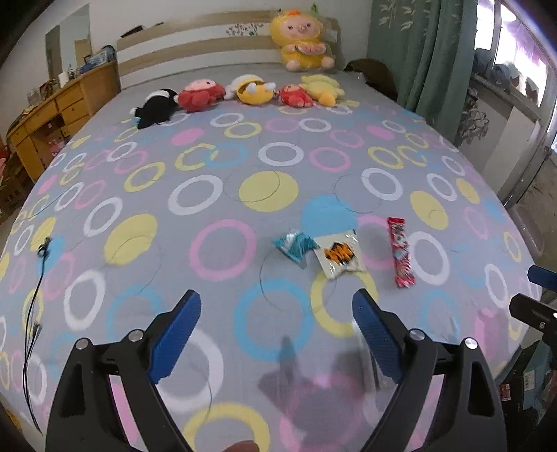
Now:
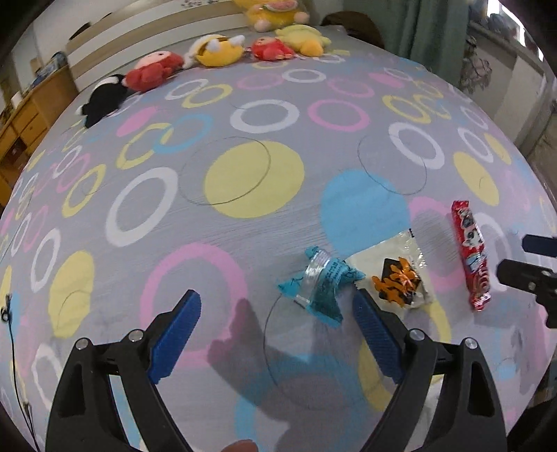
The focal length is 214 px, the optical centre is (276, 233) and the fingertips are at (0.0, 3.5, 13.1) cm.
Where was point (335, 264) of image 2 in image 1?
[302, 233]
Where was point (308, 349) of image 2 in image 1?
[283, 276]
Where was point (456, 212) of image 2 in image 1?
[390, 224]
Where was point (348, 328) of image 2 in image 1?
[307, 270]
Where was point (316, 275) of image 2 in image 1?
[292, 237]
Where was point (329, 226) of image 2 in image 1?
[305, 221]
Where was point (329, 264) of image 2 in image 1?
[299, 233]
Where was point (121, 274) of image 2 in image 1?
[179, 230]
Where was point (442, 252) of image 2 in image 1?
[377, 247]
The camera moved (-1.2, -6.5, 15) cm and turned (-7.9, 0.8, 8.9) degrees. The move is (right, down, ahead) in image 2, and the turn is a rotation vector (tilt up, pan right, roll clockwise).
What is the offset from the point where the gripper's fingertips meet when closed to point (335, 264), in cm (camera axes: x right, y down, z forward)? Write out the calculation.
Same point in image 1: (302, 233)
Lens distortion: small
Without the rotation = (302, 233) rotated by (7.9, -0.8, -8.9) degrees = (297, 200)
Disparity in y = 200 − 264 = -64 px
Pixels from centre = 200 − 233 = -33 px
Depth = (focal length × move down − pixels from centre × move ahead) / disparity = (214 × (-6.5) − (-33) × 15) / (-64) = (-1391 − (-495)) / (-64) = -896 / (-64) = 14.0 cm
Right of the camera ≈ 4.0 cm
Down from the camera ≈ 2.1 cm
From the fingertips = (right, down, depth) − fingertips = (4.0, 2.1, 14.0) − (0.0, 3.5, 13.1) = (4.0, -1.4, 0.9) cm
Would the fingertips close on that exact spot? maybe
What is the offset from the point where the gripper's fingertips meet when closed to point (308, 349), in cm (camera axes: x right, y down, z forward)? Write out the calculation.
Same point in image 1: (283, 276)
Lens distortion: too large to triangulate
Depth by eye ≈ 13.6 cm
Right of the camera ≈ 2.3 cm
Down from the camera ≈ 8.3 cm
From the fingertips = (right, down, depth) − fingertips = (2.3, 8.3, 13.6) − (0.0, 3.5, 13.1) = (2.3, 4.8, 0.5) cm
Would the fingertips close on that exact spot? no
